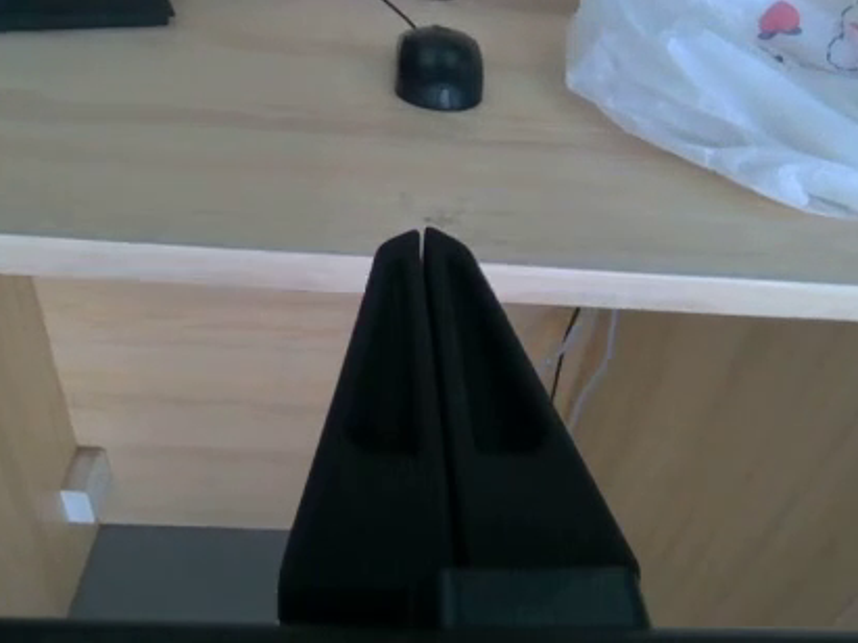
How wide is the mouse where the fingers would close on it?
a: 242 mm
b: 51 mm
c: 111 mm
b

